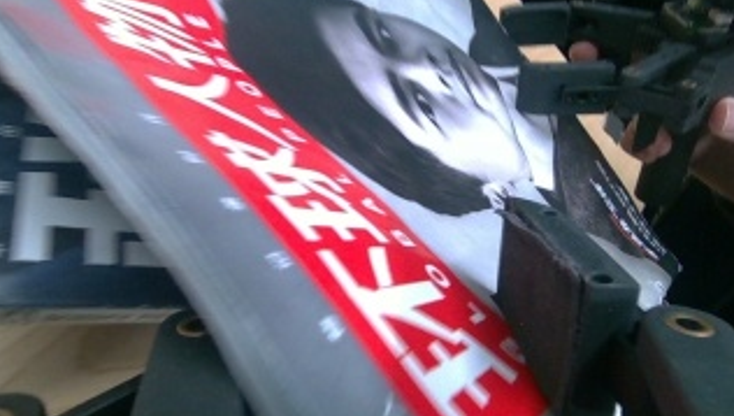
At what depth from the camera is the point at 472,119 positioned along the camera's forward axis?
0.213 metres

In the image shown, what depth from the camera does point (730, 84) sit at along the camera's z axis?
23.9 cm

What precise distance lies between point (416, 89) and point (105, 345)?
14.0 cm

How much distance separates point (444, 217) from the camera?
167 mm

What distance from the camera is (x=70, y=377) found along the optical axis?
0.440 feet

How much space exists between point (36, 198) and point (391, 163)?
10.3 centimetres

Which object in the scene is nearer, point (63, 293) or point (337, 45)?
point (63, 293)

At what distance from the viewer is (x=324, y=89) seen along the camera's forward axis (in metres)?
0.169

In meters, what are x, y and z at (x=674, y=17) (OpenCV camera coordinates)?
(0.155, -0.096, 0.255)

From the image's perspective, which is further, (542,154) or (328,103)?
(542,154)

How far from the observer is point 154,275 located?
0.339 feet

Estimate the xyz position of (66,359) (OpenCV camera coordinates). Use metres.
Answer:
(-0.082, 0.041, 0.136)

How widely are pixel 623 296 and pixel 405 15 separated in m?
0.179

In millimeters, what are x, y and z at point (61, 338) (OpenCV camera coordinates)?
(-85, 36, 137)

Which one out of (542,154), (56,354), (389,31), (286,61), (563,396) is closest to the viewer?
(563,396)

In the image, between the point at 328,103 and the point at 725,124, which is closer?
the point at 328,103

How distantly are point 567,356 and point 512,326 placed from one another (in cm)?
2.4

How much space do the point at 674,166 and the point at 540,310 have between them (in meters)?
0.249

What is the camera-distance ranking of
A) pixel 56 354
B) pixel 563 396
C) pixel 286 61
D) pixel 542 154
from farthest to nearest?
pixel 542 154, pixel 286 61, pixel 56 354, pixel 563 396

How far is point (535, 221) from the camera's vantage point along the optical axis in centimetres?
9.1

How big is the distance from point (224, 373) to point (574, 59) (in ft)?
0.949

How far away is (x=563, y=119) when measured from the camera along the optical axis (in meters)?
0.260

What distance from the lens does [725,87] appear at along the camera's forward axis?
239 millimetres
